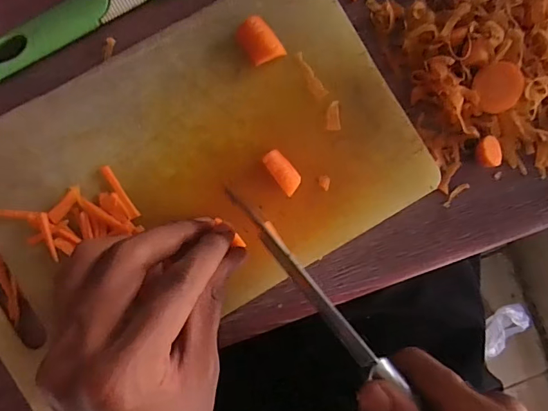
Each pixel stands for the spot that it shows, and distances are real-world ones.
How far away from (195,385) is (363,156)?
140 millimetres

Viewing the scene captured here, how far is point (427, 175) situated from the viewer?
23.9 cm

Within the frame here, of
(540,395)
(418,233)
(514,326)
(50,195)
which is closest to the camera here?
(50,195)

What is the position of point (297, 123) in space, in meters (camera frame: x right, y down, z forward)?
(0.013, -0.044, 0.238)

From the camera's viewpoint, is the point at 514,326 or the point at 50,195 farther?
the point at 514,326

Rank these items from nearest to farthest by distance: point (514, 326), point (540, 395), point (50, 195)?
1. point (50, 195)
2. point (514, 326)
3. point (540, 395)

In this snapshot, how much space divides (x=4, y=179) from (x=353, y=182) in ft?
0.593

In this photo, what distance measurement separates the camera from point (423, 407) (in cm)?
20.6

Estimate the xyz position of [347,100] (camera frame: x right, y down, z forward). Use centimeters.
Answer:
(4.0, -5.7, 23.9)

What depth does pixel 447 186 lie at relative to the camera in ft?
0.823

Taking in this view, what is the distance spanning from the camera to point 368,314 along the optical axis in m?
0.356

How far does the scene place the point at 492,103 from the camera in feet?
0.794

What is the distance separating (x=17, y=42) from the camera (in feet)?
0.744

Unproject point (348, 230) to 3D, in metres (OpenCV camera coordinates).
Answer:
(0.040, 0.014, 0.237)

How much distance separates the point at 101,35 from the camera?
0.237 metres

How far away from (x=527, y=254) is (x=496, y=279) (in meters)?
0.126

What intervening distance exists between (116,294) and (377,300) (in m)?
0.235

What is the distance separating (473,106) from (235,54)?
0.133 metres

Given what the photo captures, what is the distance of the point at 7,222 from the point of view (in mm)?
221

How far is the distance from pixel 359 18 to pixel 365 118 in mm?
60

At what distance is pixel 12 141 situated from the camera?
0.226m

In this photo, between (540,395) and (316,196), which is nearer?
(316,196)

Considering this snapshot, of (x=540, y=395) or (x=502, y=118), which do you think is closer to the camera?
(x=502, y=118)
